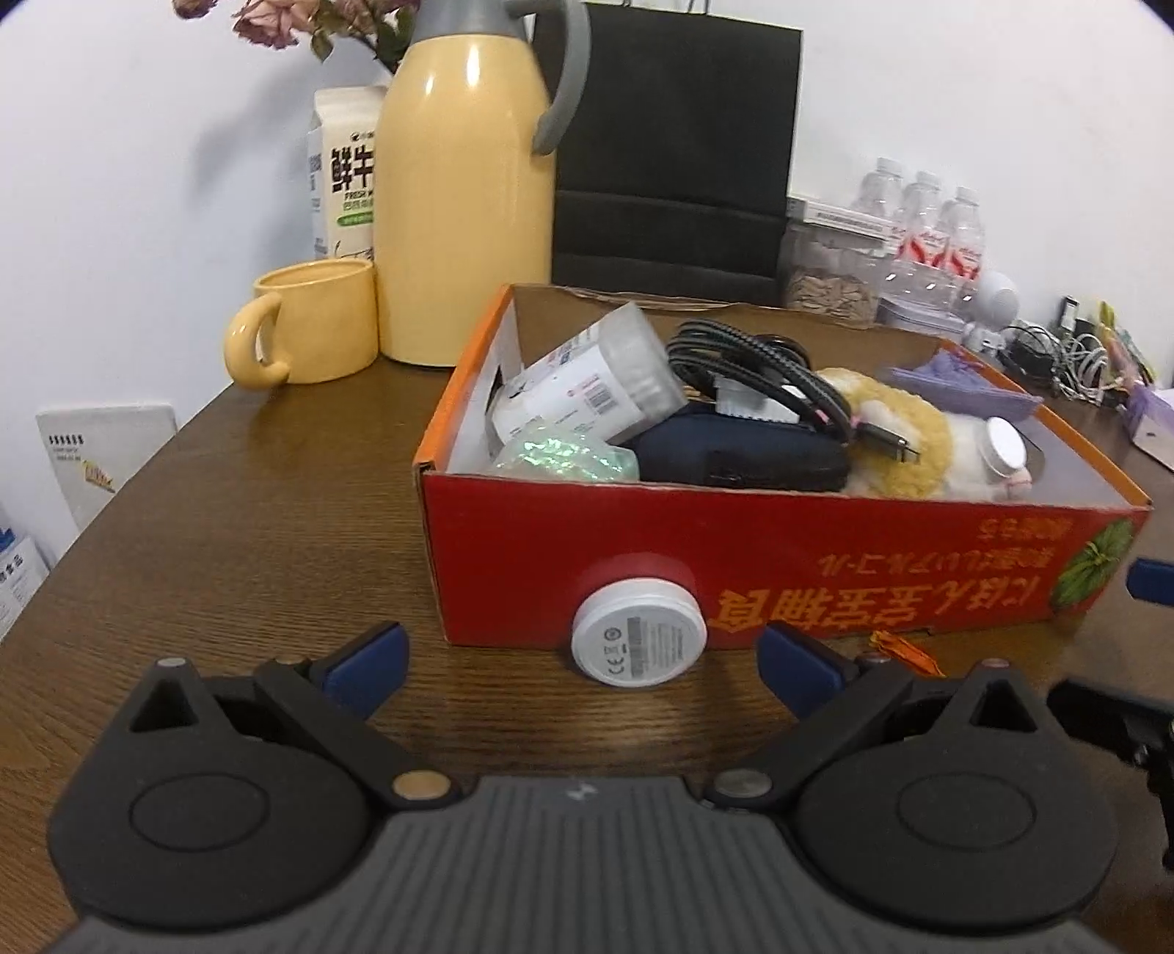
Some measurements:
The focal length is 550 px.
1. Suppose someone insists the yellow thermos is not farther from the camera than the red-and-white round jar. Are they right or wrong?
wrong
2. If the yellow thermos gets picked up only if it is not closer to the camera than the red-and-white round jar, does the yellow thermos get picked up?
yes
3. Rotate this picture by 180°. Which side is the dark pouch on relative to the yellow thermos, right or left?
left
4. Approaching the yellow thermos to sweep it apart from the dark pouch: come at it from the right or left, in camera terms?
right
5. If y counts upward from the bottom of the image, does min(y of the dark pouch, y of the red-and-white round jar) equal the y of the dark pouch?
no
